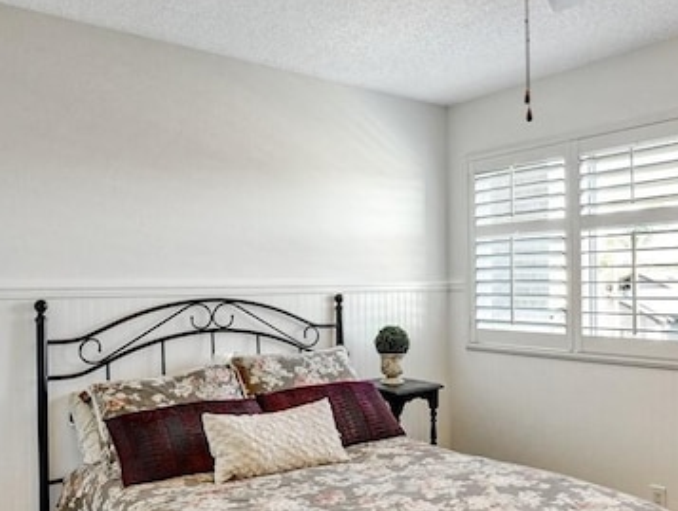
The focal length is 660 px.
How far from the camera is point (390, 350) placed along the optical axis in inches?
148

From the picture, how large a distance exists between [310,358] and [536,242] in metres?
1.55

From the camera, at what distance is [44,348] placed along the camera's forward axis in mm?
2846

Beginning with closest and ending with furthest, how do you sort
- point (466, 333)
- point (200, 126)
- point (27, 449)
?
point (27, 449)
point (200, 126)
point (466, 333)

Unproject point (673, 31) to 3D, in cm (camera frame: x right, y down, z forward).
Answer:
(161, -107, 314)

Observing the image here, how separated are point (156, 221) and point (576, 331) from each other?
2.30 metres

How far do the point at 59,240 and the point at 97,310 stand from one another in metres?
0.35

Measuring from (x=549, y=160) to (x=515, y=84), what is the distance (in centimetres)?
53

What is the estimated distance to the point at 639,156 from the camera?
3.36 meters

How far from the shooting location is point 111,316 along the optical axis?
3.06m

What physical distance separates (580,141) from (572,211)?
0.39 meters

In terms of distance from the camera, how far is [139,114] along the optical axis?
320 cm

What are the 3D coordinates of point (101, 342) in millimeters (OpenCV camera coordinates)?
(-1068, 397, 3028)

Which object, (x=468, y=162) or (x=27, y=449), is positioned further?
(x=468, y=162)

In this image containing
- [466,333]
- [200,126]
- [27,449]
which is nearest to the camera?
[27,449]

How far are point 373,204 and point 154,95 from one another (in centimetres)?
145

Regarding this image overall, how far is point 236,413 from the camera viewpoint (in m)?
2.73

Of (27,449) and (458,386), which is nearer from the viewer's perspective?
(27,449)

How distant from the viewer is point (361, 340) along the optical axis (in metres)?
3.95

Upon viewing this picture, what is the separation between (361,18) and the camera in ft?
9.82

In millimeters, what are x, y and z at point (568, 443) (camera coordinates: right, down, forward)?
(1291, 1055, 3639)

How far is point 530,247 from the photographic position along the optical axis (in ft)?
12.8

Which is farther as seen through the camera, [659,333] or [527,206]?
[527,206]
